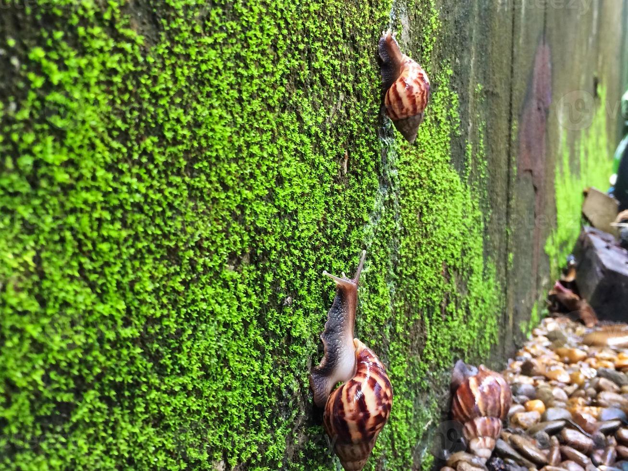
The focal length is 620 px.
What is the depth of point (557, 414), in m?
0.490
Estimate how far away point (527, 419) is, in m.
0.486
